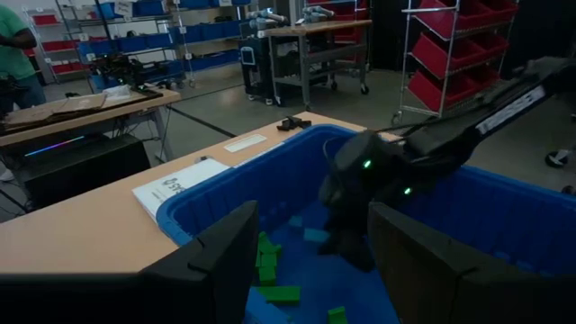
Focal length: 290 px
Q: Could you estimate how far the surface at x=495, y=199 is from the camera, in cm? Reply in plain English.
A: About 49 centimetres.
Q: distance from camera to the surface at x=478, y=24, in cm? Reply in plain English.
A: Close to 310 centimetres.
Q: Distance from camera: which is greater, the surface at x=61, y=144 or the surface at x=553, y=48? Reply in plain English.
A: the surface at x=553, y=48
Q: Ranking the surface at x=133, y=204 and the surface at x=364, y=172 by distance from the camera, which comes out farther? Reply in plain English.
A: That would be the surface at x=133, y=204.
